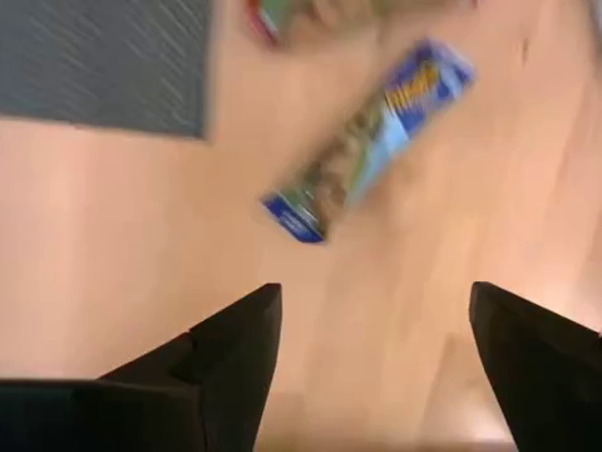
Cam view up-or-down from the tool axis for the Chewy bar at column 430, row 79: Up.
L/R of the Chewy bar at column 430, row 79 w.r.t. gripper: Right.
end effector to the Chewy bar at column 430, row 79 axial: 13.4cm.
